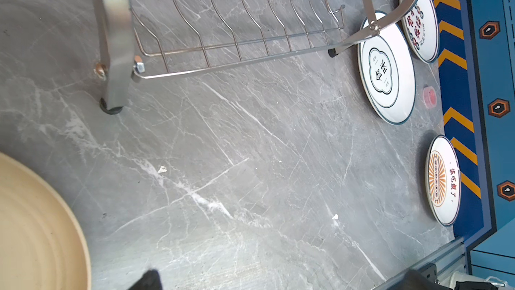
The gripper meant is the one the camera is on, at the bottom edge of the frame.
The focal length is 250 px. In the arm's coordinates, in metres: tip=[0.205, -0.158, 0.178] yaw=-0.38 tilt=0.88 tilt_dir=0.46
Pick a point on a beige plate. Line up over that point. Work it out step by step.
Beige plate: pixel (14, 255)
Spot straight below the gripper: (164, 227)
Offset right in the picture ≈ -0.093 m
Offset up in the picture ≈ -0.008 m
Picture right, in the arm's axes = (cos(yaw), sin(yaw)) = (cos(-0.38), sin(-0.38)) = (0.929, -0.371)
Picture up, in the arm's axes = (-sin(yaw), cos(yaw)) = (0.371, 0.929)
Move = offset right × picture right + offset up × picture up = -0.093 × (0.929, -0.371) + (-0.008) × (0.371, 0.929) = (-0.089, 0.027) m
Target = tip + move = (0.205, -0.158) + (-0.089, 0.027) = (0.116, -0.131) m
Length of the move = √((-0.089)² + 0.027²) = 0.093 m
Lined up before moving (within 0.02 m)? 0.093 ≥ 0.02, so no
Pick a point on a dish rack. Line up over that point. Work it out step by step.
Dish rack: pixel (256, 27)
Spot straight below the gripper: (164, 227)
Offset right in the picture ≈ 0.091 m
Offset up in the picture ≈ 0.214 m
Picture right, in the arm's axes = (cos(yaw), sin(yaw)) = (cos(-0.38), sin(-0.38)) = (0.929, -0.371)
Picture up, in the arm's axes = (-sin(yaw), cos(yaw)) = (0.371, 0.929)
Move = offset right × picture right + offset up × picture up = 0.091 × (0.929, -0.371) + 0.214 × (0.371, 0.929) = (0.164, 0.165) m
Target = tip + move = (0.205, -0.158) + (0.164, 0.165) = (0.369, 0.007) m
Length of the move = √(0.164² + 0.165²) = 0.233 m
Lined up before moving (within 0.02 m)? 0.233 ≥ 0.02, so no
